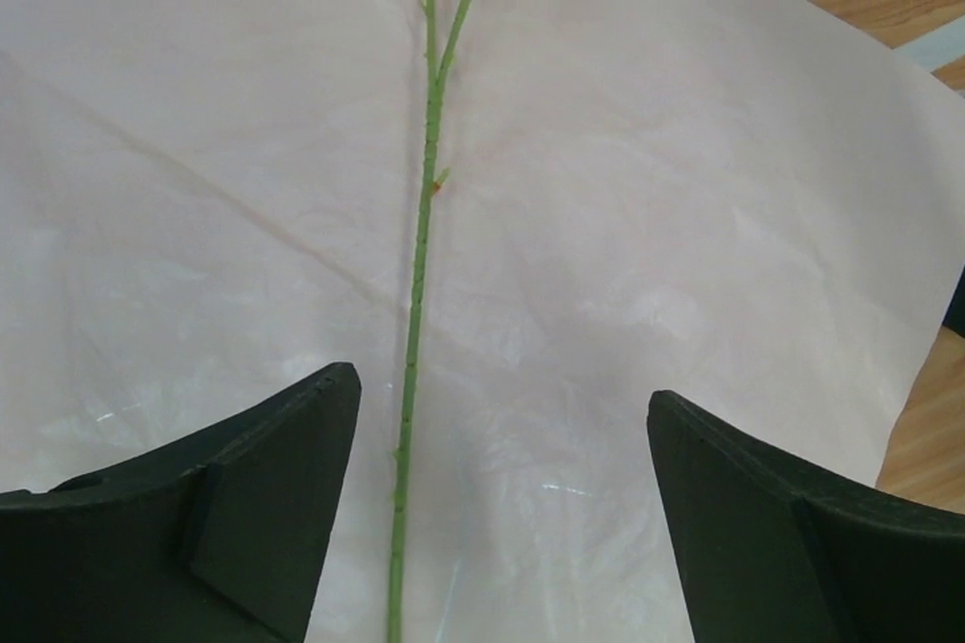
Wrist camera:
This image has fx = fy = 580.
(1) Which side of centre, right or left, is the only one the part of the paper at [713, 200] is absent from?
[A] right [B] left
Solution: B
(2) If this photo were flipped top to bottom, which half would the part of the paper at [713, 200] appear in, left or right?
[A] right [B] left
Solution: A
